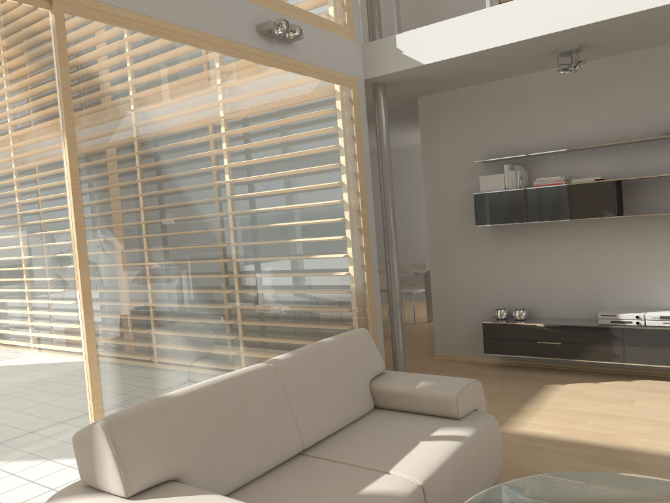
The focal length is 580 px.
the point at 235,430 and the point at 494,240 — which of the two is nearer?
the point at 235,430

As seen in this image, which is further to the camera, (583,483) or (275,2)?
(275,2)

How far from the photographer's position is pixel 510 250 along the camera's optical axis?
5519mm

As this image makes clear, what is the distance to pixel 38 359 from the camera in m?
2.68

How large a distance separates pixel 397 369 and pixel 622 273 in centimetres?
212

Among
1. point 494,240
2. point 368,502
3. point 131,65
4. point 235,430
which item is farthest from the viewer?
point 494,240

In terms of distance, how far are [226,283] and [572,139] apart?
11.1 ft

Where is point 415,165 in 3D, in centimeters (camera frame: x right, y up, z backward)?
(141, 152, -1023)

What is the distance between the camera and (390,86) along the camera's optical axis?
17.6ft

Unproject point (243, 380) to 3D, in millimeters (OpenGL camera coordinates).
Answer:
(-409, -572, -2580)

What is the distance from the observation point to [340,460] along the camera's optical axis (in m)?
2.59

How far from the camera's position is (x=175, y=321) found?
10.8ft

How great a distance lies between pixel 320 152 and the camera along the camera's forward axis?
14.7 feet

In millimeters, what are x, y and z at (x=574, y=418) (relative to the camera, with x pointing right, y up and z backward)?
(1666, -1160, -4042)

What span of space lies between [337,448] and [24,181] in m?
1.90

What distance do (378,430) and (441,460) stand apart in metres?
0.45

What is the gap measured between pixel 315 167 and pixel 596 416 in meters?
2.68

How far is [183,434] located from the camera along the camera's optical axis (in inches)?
87.9

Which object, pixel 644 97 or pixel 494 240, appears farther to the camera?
pixel 494 240

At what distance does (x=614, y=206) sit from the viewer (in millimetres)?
4696

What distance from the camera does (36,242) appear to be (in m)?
2.69

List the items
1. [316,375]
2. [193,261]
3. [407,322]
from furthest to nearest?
[407,322], [193,261], [316,375]

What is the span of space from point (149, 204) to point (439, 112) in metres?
3.54
